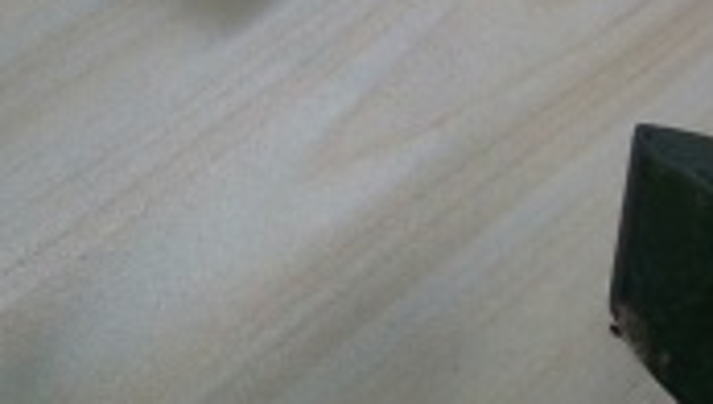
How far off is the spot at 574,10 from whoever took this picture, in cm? Approx. 15.4 cm
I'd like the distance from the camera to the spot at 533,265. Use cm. Approx. 13.4 cm
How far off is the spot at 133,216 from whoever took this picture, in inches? Approx. 4.9 in
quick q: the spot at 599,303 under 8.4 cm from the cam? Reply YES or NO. NO
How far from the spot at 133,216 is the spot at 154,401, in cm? Approx. 2.6 cm
